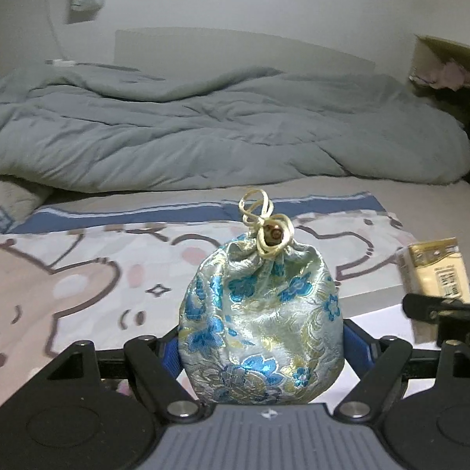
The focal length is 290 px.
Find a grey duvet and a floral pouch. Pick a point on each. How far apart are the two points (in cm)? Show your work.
Grey duvet: at (83, 128), depth ≈ 57.2 cm
Floral pouch: at (261, 331), depth ≈ 11.4 cm
Gap across the image ≈ 58.0 cm
Depth gap = 57.2 - 11.4 = 45.8 cm
Distance = √(gap across the image² + depth gap²) = √(58.0² + 45.8²) = 73.9 cm
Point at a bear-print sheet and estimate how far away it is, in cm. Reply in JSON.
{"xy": [31, 294], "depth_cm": 36.0}
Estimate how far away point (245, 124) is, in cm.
79.4
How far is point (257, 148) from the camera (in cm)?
74.0
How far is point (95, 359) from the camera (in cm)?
7.7
